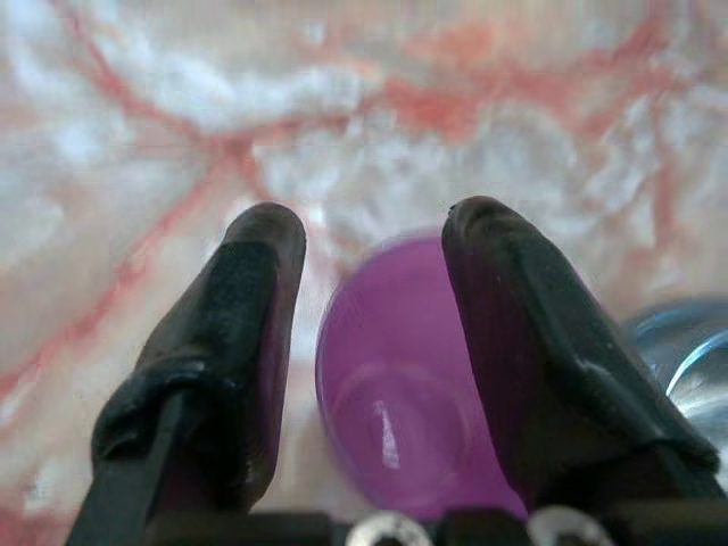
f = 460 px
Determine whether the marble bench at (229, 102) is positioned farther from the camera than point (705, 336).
yes
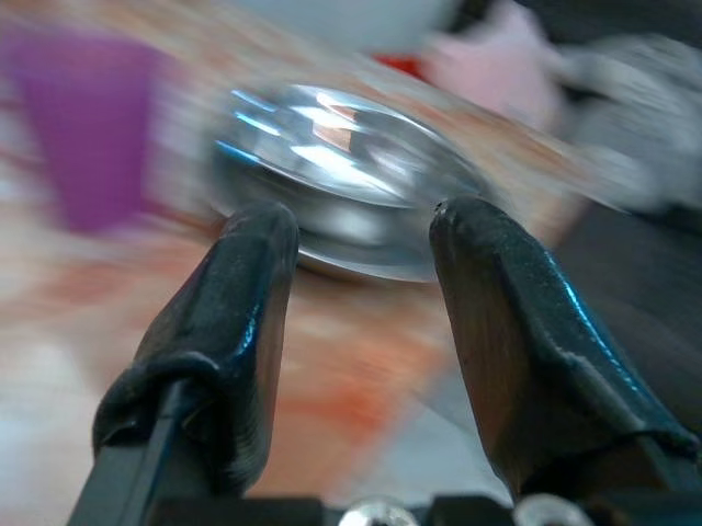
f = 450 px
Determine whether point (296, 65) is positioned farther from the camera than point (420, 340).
yes
